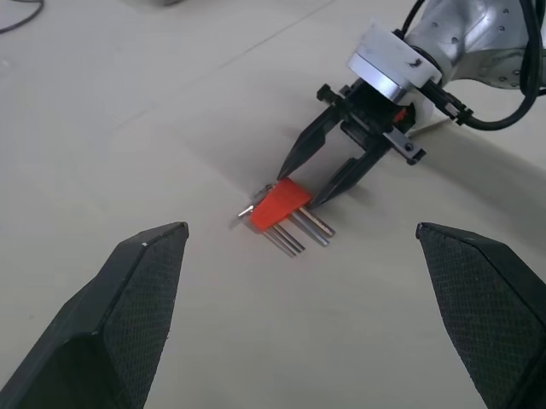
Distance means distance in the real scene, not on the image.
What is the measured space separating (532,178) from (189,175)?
0.958 ft

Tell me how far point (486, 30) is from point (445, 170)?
11.2 cm

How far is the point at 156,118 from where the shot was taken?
31.8 cm

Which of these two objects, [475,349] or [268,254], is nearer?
[475,349]

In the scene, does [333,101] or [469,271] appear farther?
[333,101]

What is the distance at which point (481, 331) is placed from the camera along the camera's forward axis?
0.073 meters

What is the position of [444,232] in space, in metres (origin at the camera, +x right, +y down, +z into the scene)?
(0.046, 0.006, 0.090)

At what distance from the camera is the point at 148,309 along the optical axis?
7.3cm

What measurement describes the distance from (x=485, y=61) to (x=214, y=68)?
26.0cm

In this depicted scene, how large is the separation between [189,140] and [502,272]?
272 millimetres

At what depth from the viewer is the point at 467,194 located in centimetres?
27.3

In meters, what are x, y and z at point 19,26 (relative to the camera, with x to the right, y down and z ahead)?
(-0.316, -0.229, 0.419)

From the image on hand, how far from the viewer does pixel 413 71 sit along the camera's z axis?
195 millimetres

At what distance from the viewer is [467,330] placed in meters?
0.078

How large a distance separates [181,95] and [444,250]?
12.26 inches

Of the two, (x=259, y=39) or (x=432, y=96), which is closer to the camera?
(x=432, y=96)

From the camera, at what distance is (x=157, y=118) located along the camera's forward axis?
31.7cm

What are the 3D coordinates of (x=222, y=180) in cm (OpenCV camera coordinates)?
(-4.0, -2.3, 27.3)

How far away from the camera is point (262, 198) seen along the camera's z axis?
26.2 cm

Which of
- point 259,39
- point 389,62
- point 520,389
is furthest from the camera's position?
point 259,39

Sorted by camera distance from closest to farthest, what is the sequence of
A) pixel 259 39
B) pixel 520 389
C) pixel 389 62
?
pixel 520 389
pixel 389 62
pixel 259 39

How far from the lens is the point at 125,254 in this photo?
0.073m

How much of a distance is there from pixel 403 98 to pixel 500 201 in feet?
0.447
